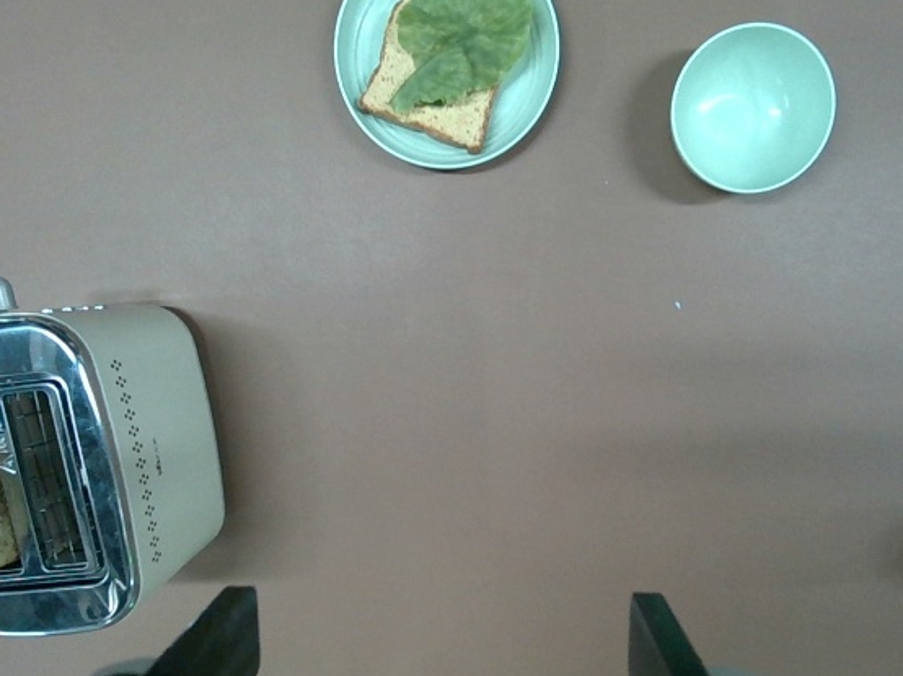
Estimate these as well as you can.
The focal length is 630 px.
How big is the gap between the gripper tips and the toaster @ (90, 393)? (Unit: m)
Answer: 0.407 meters.
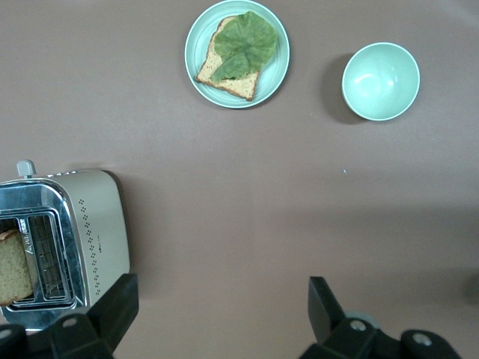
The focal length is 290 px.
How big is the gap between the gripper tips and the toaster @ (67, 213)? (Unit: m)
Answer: 0.380 meters.
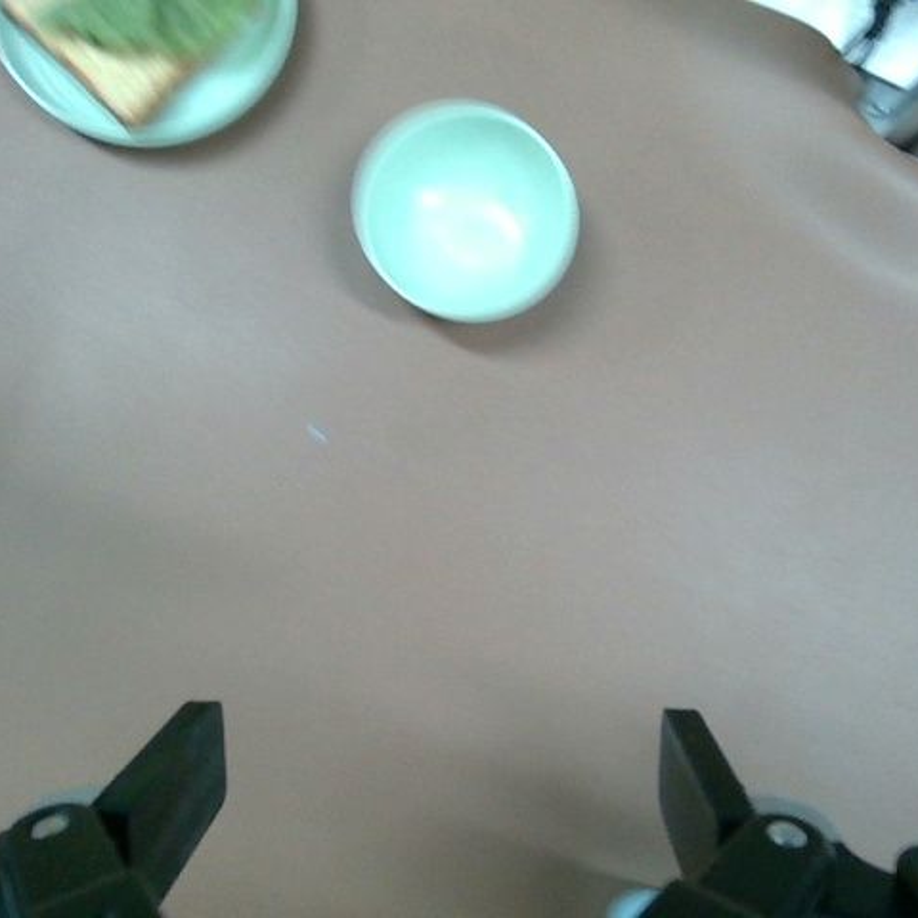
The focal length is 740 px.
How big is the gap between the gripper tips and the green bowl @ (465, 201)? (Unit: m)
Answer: 0.413 meters.
